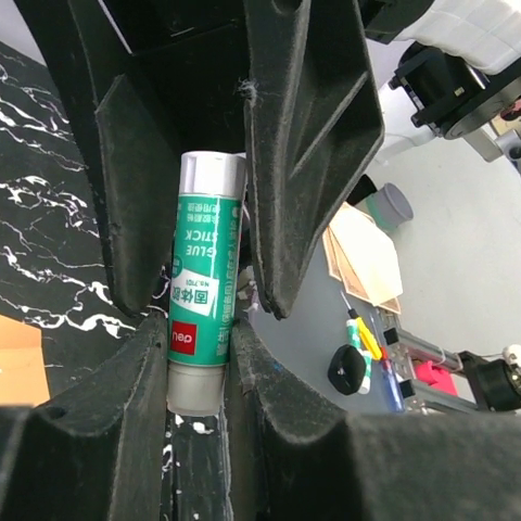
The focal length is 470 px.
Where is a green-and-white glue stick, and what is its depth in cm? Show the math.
Position in the image: (212, 181)
Endpoints: (191, 415), (215, 152)
Apparent size = sqrt((215 - 191)^2 + (415 - 152)^2) = 264 px
Actual size ≈ 7.4 cm
Depth = focal length * actual size / apparent size = 470 * 7.4 / 264 = 13.2 cm
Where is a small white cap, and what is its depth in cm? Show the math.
Position in the image: (195, 382)
Endpoints: (193, 416), (197, 366)
Apparent size = sqrt((197 - 193)^2 + (416 - 366)^2) = 50 px
Actual size ≈ 1.5 cm
Depth = focal length * actual size / apparent size = 470 * 1.5 / 50 = 14.1 cm
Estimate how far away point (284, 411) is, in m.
0.074
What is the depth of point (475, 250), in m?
2.413
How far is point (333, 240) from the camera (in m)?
0.973
